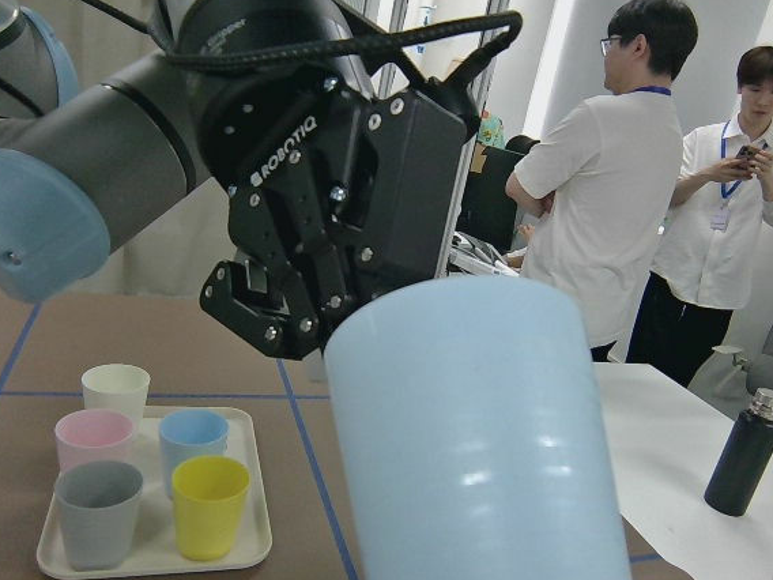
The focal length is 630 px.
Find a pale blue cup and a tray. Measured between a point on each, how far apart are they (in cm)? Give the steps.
Pale blue cup: at (466, 406), depth ≈ 14.6 cm
Tray: at (154, 556), depth ≈ 62.8 cm
Offset across the image ≈ 34.2 cm
Depth offset = 62.8 − 14.6 = 48.2 cm
Total distance = √(offset across the image² + depth offset²) = √(34.2² + 48.2²) = 59.1 cm
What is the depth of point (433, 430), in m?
0.146
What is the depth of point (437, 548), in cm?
14.0
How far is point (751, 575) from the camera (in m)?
0.953
